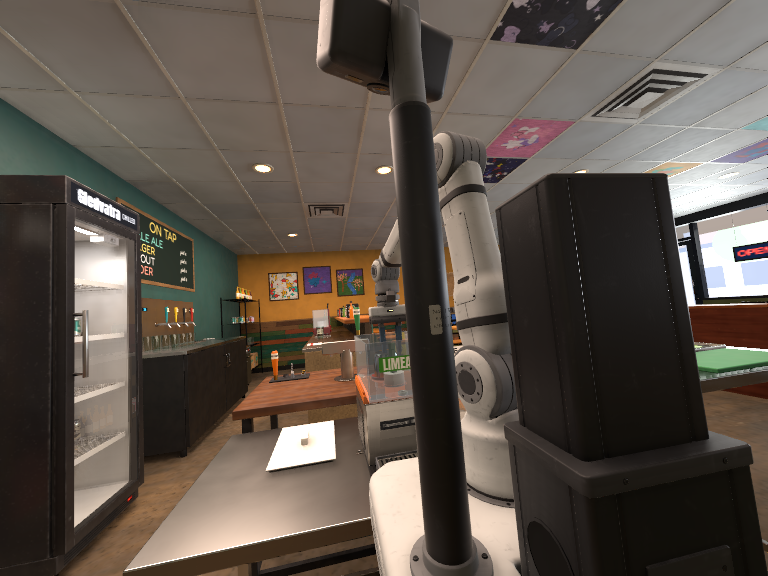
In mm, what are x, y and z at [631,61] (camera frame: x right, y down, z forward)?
(1618, -1481, 1907)

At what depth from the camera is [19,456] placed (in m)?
1.362

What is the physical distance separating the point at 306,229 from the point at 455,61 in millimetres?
3680

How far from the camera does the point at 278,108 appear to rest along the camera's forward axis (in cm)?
207.7

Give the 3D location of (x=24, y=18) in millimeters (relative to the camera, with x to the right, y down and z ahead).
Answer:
(-1680, -1259, 1363)

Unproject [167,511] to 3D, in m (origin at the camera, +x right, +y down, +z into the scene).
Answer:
(-1.336, 1.379, 1.801)

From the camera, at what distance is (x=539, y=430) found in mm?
289

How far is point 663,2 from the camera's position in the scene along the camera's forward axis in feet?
5.021

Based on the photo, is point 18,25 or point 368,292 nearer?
point 18,25

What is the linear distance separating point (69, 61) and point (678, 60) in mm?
3693

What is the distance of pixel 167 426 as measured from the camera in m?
2.519

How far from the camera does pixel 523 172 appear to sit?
3.444 metres

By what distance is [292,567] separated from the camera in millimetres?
1105

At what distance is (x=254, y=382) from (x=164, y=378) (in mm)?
3018

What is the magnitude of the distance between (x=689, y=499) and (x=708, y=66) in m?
3.147

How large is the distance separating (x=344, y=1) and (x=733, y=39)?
2.906 metres

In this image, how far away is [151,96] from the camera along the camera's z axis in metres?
1.876

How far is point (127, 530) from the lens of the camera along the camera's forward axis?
5.439 feet

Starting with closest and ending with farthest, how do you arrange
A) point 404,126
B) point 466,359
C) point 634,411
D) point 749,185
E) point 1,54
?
1. point 634,411
2. point 404,126
3. point 466,359
4. point 1,54
5. point 749,185

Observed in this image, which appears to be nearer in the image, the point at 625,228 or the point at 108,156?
the point at 625,228

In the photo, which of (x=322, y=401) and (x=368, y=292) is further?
(x=368, y=292)

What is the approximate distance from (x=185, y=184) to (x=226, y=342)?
6.064 feet

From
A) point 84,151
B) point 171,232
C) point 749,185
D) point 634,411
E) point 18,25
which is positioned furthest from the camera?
point 749,185
